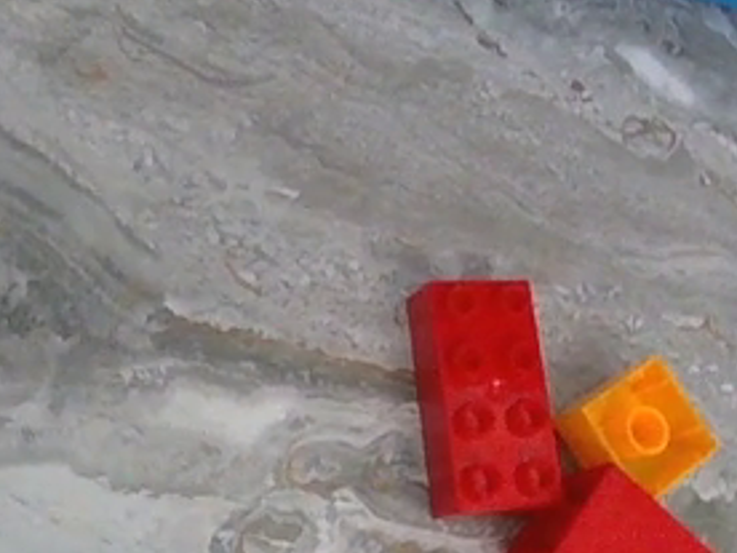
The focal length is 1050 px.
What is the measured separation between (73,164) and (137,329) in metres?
0.051

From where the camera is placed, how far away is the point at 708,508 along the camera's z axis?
12.73 inches

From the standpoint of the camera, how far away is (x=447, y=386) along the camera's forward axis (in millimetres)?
289

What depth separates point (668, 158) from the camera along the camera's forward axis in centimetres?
36.0

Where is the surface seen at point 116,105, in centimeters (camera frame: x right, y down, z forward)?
(-7.4, -5.0, 30.4)

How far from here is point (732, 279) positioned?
0.352m

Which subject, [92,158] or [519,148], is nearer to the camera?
[92,158]

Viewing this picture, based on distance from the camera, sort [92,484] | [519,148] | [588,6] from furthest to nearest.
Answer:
1. [588,6]
2. [519,148]
3. [92,484]

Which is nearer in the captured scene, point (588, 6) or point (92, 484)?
point (92, 484)

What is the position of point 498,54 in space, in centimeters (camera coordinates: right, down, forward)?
(4.4, -7.5, 35.1)

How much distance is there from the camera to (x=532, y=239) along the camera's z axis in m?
0.333

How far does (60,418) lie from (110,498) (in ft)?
0.080

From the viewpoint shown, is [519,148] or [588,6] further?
[588,6]

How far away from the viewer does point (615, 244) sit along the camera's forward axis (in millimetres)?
342

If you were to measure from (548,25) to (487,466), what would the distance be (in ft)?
0.530

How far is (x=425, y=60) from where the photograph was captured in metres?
0.341

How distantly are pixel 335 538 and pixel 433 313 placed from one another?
2.59 inches

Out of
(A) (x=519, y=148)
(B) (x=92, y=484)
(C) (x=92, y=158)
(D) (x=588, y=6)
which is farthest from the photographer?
(D) (x=588, y=6)

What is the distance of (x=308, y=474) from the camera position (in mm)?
289

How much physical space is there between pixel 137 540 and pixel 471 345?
10.2 cm

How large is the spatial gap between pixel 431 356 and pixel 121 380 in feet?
0.278

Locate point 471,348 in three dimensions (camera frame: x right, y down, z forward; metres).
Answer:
(0.028, 0.019, 0.293)

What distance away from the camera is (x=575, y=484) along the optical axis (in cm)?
29.0
